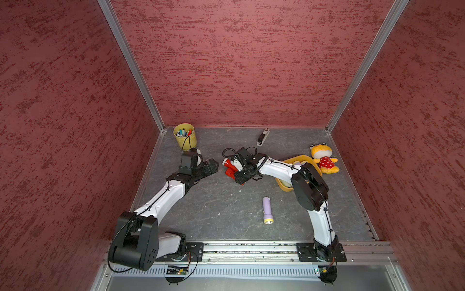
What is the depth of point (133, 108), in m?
0.94
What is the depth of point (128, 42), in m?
0.84
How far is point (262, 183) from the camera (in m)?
0.97
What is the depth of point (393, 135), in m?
0.76
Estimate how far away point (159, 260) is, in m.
0.73
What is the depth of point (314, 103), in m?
1.11
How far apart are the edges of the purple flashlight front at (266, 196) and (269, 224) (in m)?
0.13
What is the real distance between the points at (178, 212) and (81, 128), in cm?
53.1
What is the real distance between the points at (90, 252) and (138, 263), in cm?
44.8
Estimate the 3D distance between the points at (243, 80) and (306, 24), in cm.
38.4
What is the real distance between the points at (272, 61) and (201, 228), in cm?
88.9
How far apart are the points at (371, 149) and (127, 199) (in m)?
1.27
